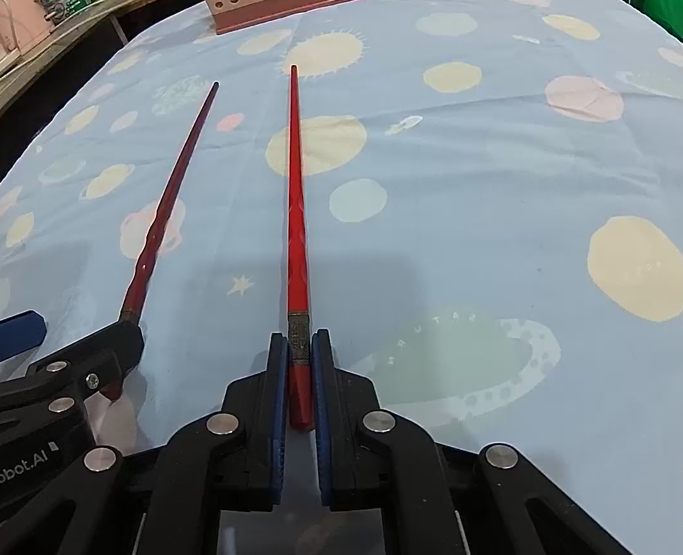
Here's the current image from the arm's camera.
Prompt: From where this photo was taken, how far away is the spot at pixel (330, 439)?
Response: About 75 mm.

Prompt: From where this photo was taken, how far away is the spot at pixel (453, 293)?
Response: About 133 mm.

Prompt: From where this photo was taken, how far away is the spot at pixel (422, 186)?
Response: About 163 mm.

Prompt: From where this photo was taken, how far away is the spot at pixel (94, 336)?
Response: About 118 mm.

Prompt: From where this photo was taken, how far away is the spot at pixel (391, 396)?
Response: About 117 mm.

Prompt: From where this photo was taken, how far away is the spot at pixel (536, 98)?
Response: About 179 mm.

